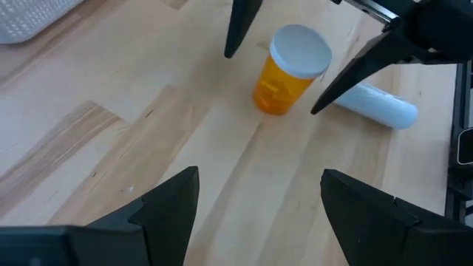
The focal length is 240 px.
Query: How far laterally do the gripper fingers have to travel to be aligned with the orange bottle at (299,58)? (in m) Positive means right.
Result: 0.031
Query: The gripper needs to line up with the white basket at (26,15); what side-to-side move does that take? (in m) Positive means right.
Result: -0.174
Query: What's the left/right, up/down, in/out move that gets the jaws onto the white bottle at (377,104)? (in m) Use signs: + is right and down and forward.
Result: 0.118, -0.007, 0.121
Query: Project the fingertip-to-orange bottle at (299,58) vector onto the approach axis: how long is it? (in m)
Result: 0.074
Query: How much higher or lower than the tool line is the orange bottle at (299,58), as seen by the wrist camera? (in m) Use signs: + is down.
Result: -0.049
